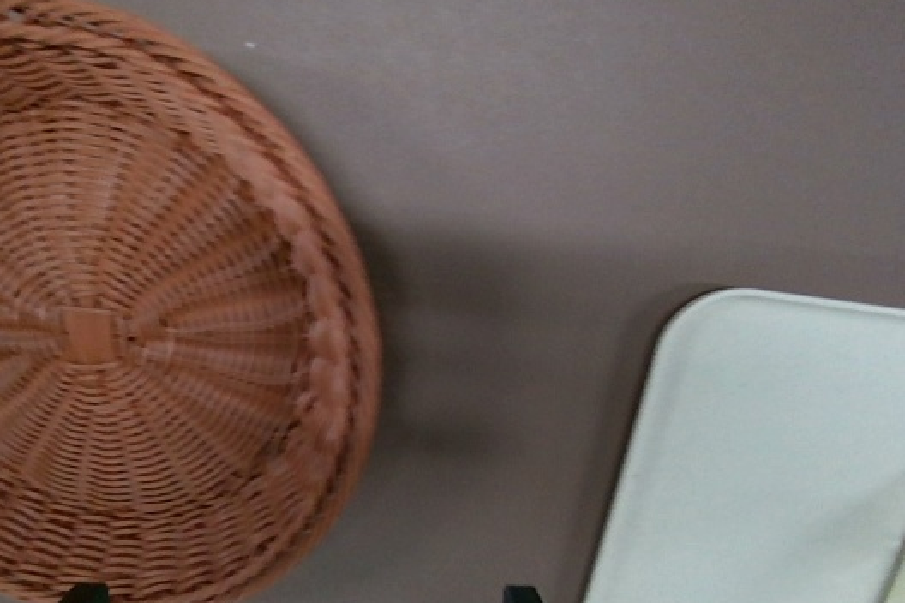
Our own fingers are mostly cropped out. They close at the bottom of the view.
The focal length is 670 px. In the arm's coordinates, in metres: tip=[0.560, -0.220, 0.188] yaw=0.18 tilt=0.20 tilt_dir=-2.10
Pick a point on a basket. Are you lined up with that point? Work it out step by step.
Basket: at (95, 341)
Going straight down, the gripper lands at: (370, 408)
Offset right in the image ≈ -0.147 m
Offset up in the image ≈ 0.015 m
Image right, in the arm's axes = (cos(yaw), sin(yaw)) = (cos(0.18), sin(0.18)) = (0.984, 0.179)
Image up, in the arm's axes = (-sin(yaw), cos(yaw)) = (-0.179, 0.984)
Move = offset right × image right + offset up × image up = -0.147 × (0.984, 0.179) + 0.015 × (-0.179, 0.984) = (-0.147, -0.012) m
Goal = tip + move = (0.560, -0.220) + (-0.147, -0.012) = (0.413, -0.232) m
Distance to move = √((-0.147)² + (-0.012)²) = 0.147 m
Lined up (within 0.02 m)? 0.147 ≥ 0.02, so no
